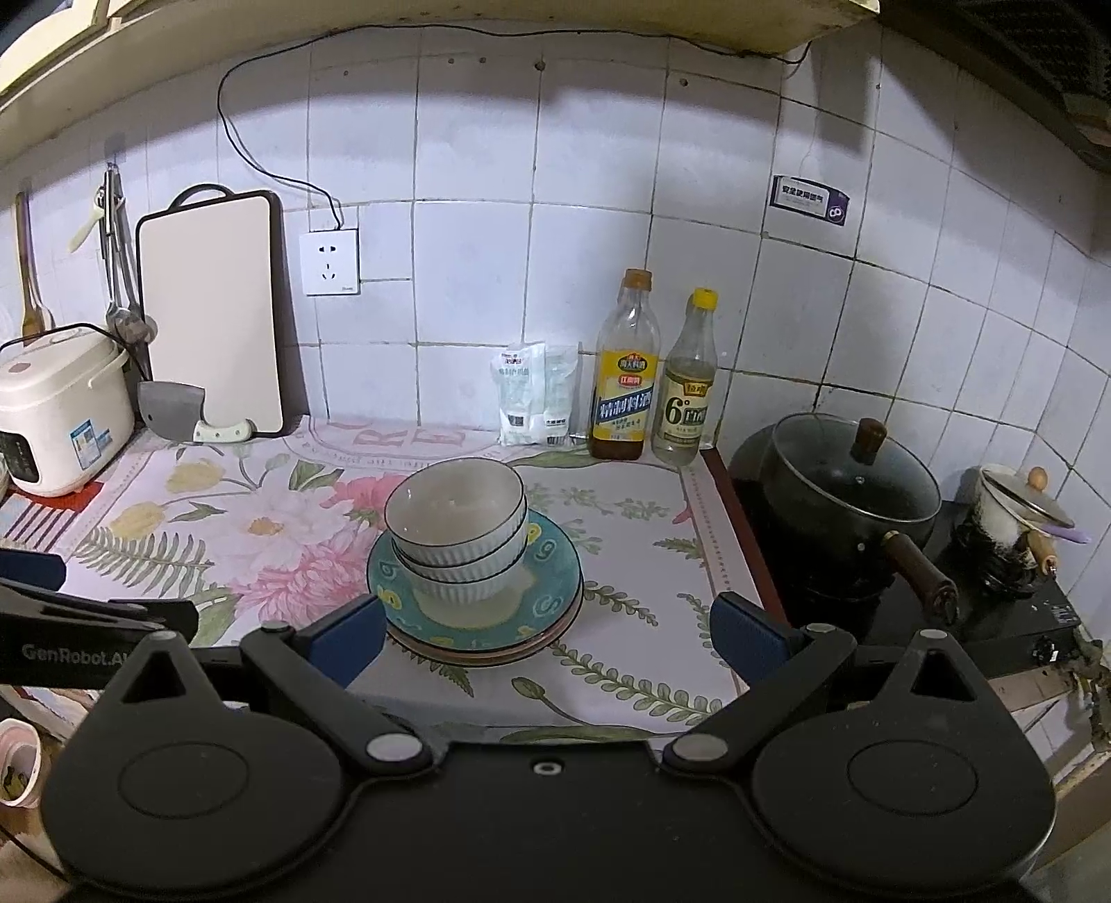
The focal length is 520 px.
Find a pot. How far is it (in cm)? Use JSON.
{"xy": [850, 493], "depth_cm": 52.7}
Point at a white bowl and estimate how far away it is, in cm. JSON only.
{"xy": [453, 512], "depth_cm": 42.8}
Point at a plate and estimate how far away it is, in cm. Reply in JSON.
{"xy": [541, 590], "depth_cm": 48.3}
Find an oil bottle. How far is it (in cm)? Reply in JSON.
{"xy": [623, 380], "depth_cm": 65.5}
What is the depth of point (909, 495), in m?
0.529
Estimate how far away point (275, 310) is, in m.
0.632
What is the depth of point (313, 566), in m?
0.515
